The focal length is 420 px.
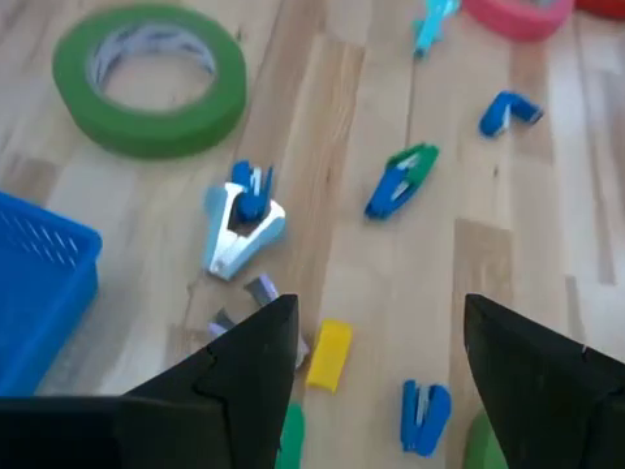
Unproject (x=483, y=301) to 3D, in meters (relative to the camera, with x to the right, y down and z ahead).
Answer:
(0.041, 0.016, 0.097)

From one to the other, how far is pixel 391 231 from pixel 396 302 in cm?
5.1

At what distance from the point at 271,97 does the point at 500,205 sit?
0.19 m

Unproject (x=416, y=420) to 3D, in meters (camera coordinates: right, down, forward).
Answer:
(0.058, 0.104, 0.231)

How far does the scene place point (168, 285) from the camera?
25.5cm

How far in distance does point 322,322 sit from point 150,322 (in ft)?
0.32

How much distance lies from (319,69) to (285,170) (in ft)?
0.33

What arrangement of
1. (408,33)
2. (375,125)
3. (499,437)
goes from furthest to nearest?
(408,33) → (375,125) → (499,437)

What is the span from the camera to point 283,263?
271mm

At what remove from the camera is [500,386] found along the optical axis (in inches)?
3.25

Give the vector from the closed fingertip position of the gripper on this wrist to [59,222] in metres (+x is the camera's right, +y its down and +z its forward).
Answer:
(-0.134, -0.026, 0.094)

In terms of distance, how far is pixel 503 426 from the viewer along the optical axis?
82mm

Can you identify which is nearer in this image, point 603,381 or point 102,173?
point 603,381

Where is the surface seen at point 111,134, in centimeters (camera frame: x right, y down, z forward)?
(-12.2, -6.1, 26.6)

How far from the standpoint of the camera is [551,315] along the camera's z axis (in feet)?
0.93

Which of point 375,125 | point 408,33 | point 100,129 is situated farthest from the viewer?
point 408,33

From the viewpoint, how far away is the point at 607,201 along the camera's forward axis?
1.098ft

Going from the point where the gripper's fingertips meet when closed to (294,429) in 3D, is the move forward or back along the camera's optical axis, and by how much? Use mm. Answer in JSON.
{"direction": "forward", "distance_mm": 110}

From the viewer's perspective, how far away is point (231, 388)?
0.201 feet

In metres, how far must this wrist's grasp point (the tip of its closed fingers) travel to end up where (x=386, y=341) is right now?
0.16

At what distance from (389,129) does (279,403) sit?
0.28 m

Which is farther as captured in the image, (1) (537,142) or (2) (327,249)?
(1) (537,142)

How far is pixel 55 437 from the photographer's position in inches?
1.46

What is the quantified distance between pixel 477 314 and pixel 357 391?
16.9cm

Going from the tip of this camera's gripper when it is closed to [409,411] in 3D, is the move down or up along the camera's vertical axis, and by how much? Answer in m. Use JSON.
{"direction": "down", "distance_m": 0.080}

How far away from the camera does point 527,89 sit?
0.37 meters

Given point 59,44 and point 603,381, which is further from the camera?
point 59,44
